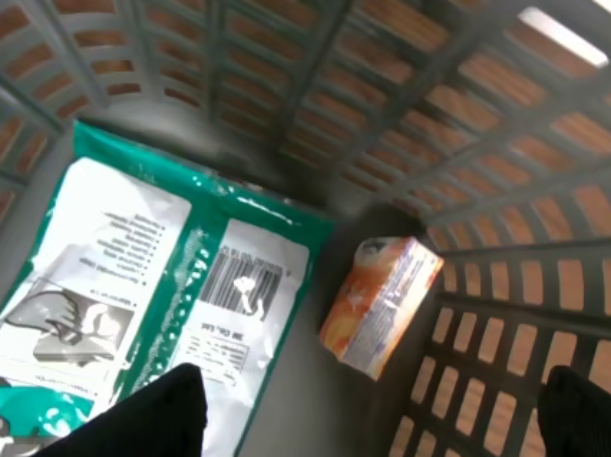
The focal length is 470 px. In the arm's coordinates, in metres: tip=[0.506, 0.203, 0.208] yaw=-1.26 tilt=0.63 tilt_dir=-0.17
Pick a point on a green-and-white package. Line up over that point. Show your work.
Green-and-white package: at (162, 278)
Spot straight below the gripper: (267, 315)
Gap right in the picture ≈ -0.053 m
Gap up in the picture ≈ 0.020 m
Picture right, in the arm's axes = (cos(yaw), sin(yaw)) = (cos(-1.26), sin(-1.26)) = (0.306, -0.952)
Picture up, in the arm's axes = (-sin(yaw), cos(yaw)) = (0.952, 0.306)
Move = gap right × picture right + gap up × picture up = -0.053 × (0.306, -0.952) + 0.020 × (0.952, 0.306) = (0.003, 0.057) m
Target = tip + move = (0.506, 0.203) + (0.003, 0.057) = (0.509, 0.260) m
Length of the move = √(0.003² + 0.057²) = 0.057 m
Lined up to begin with (within 0.02 m)? 0.057 ≥ 0.02, so no
